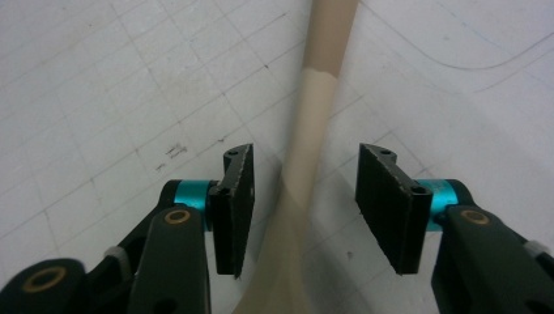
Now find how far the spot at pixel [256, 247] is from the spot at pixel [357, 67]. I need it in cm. 8.6 centimetres
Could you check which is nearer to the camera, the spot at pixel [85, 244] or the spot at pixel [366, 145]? The spot at pixel [366, 145]
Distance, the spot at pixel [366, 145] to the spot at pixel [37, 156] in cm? 14.9 centimetres
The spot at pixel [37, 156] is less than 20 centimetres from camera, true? Yes
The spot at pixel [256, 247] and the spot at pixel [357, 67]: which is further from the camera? The spot at pixel [357, 67]
